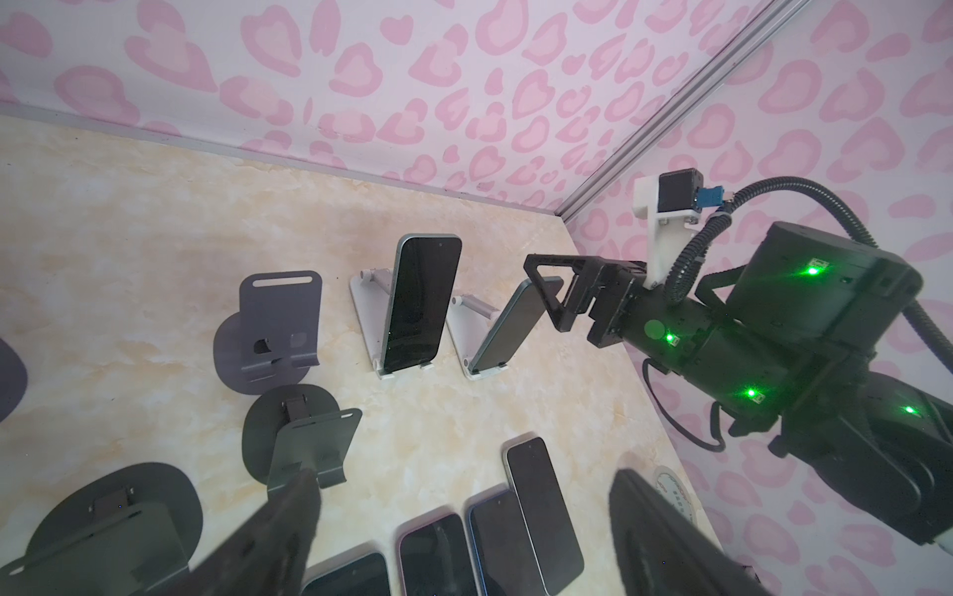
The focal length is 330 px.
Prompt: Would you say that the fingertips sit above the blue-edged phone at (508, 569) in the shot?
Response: Yes

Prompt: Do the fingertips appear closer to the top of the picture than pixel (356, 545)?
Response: Yes

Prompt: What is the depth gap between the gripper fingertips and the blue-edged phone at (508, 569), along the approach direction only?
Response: 0.128 metres

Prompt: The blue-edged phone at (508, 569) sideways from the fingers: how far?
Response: Right by 0.045 metres

